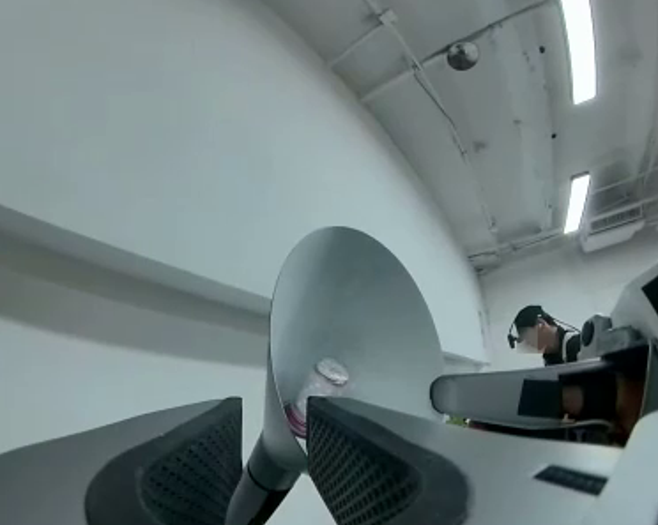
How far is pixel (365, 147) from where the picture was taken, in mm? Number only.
1491
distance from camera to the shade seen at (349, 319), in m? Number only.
0.177
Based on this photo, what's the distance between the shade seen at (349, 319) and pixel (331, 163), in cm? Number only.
99.5
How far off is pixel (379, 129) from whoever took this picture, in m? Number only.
1.896
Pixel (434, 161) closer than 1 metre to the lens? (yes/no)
No
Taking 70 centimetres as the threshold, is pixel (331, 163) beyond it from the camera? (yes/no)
Yes
